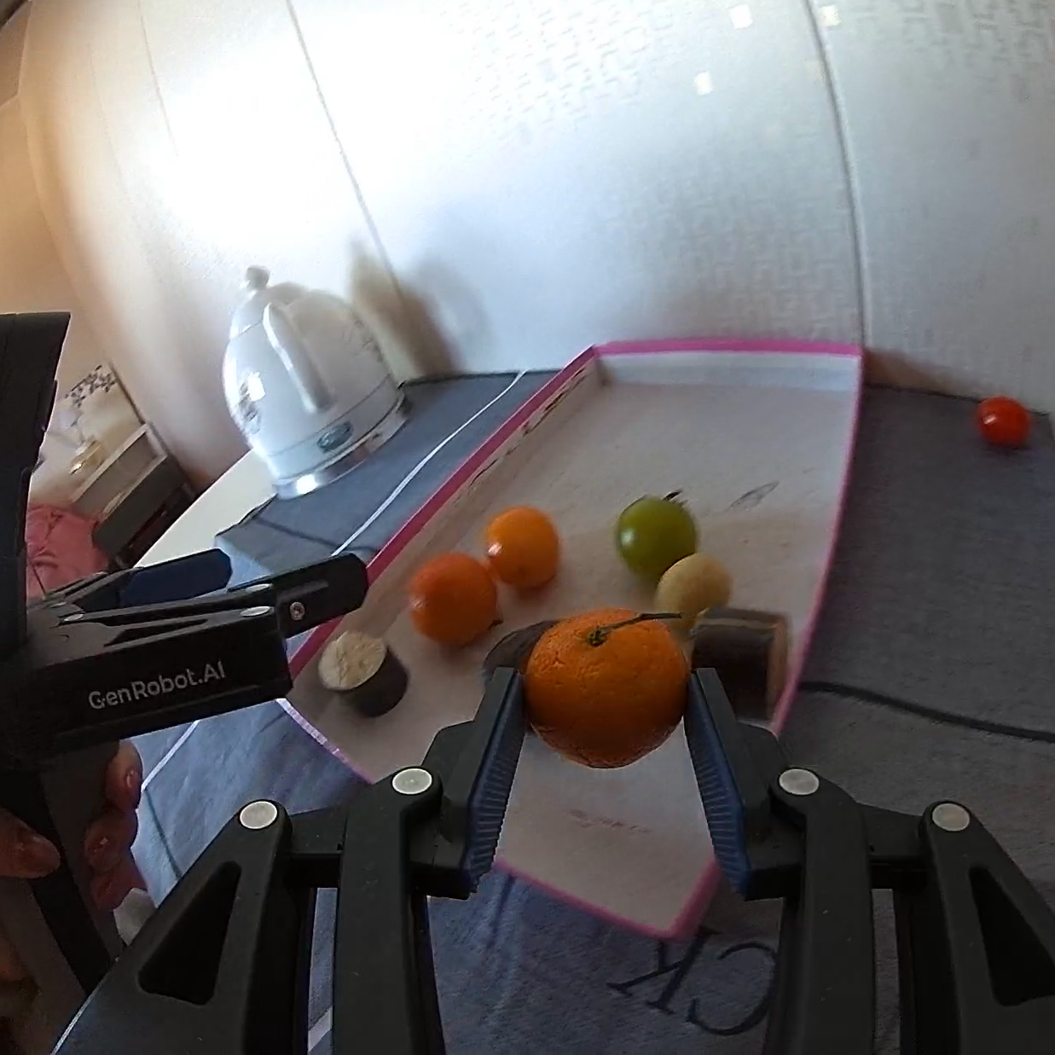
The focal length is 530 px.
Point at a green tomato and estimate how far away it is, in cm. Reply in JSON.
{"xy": [655, 533], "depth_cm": 19.9}
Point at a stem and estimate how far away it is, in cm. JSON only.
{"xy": [598, 637], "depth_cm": 11.4}
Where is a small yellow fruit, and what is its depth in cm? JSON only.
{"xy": [698, 583], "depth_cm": 18.1}
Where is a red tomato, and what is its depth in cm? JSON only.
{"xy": [1005, 425], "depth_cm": 20.2}
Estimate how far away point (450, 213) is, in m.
0.338
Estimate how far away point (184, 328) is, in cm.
74.6
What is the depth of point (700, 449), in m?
0.276
